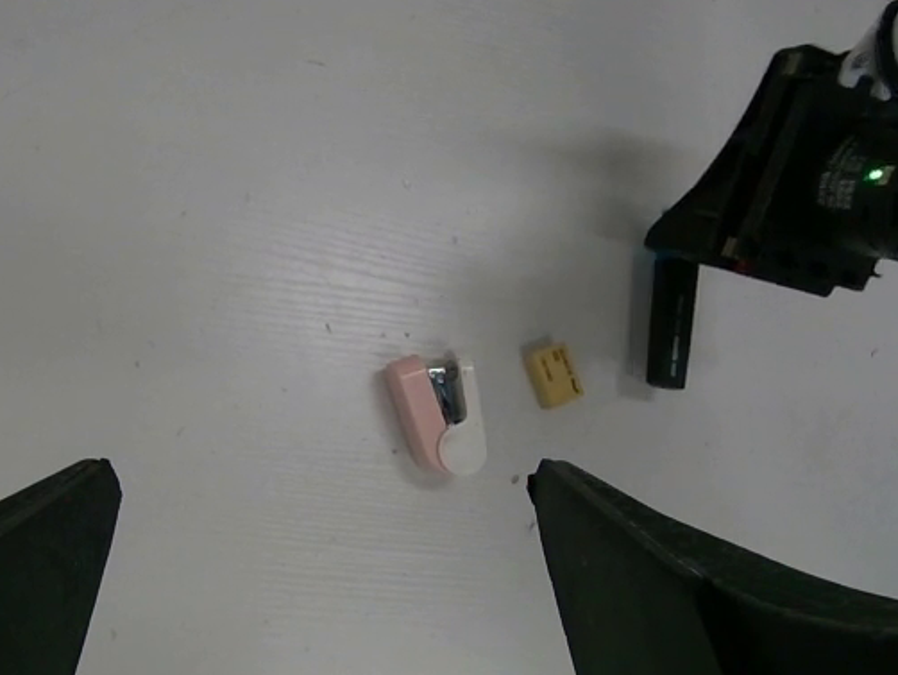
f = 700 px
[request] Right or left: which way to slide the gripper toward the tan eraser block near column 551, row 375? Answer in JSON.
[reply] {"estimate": "right"}
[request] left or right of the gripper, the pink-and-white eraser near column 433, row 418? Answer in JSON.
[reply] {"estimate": "right"}
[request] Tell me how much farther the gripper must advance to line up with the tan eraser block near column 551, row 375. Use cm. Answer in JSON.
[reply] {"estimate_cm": 16.9}
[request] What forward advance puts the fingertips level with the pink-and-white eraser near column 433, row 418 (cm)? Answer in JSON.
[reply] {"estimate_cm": 13.1}
